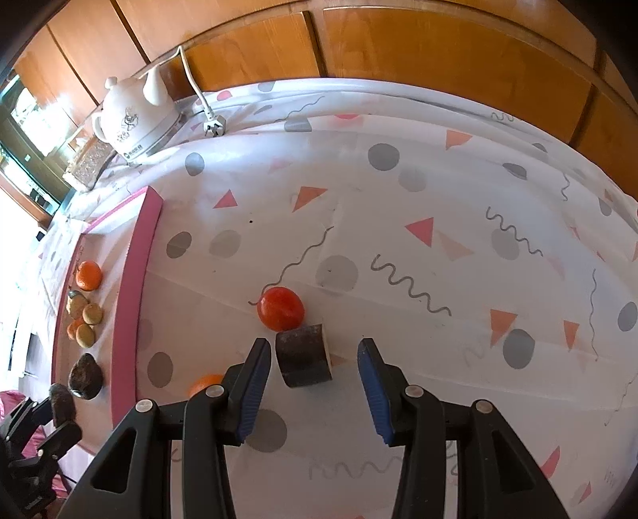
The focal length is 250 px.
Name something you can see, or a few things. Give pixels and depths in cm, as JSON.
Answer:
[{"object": "red tomato", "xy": [280, 308], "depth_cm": 15.3}, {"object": "bench", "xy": [439, 192], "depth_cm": 19.0}]

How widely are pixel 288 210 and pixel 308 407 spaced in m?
0.159

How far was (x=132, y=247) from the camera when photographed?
0.195m

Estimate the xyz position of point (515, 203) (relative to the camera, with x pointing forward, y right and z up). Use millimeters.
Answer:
(163, 189, 70)

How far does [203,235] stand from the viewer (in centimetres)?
21.6

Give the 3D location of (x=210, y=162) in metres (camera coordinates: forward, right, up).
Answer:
(0.252, -0.123, 0.139)

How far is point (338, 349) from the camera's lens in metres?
0.156

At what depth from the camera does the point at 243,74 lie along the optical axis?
299 mm

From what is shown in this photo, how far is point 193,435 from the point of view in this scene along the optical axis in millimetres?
53

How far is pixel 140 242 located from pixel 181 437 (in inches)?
8.68

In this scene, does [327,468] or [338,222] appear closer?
[327,468]

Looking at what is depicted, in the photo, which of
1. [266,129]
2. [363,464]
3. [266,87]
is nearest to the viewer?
[363,464]

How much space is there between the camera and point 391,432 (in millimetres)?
62

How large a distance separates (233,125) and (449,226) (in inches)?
12.71

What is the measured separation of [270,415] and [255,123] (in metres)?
0.343

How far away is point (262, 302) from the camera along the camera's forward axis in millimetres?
157

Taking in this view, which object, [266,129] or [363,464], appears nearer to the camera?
[363,464]

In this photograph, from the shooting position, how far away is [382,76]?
0.788 feet
